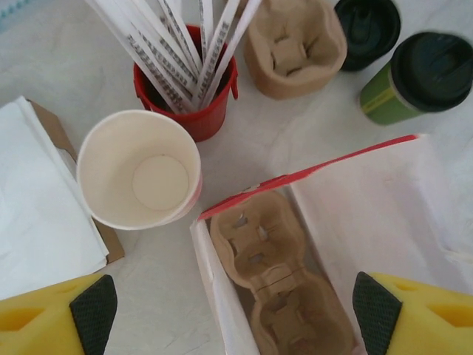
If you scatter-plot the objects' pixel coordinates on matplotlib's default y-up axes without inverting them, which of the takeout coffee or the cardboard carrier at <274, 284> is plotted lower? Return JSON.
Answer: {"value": "the takeout coffee"}
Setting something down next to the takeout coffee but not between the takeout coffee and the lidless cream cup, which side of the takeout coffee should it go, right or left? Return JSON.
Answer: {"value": "right"}
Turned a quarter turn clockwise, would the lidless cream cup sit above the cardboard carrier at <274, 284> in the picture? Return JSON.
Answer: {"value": "yes"}
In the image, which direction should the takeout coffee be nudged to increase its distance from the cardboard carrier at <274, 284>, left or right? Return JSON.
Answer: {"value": "right"}
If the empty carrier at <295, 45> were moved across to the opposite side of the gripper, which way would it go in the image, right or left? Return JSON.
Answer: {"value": "left"}
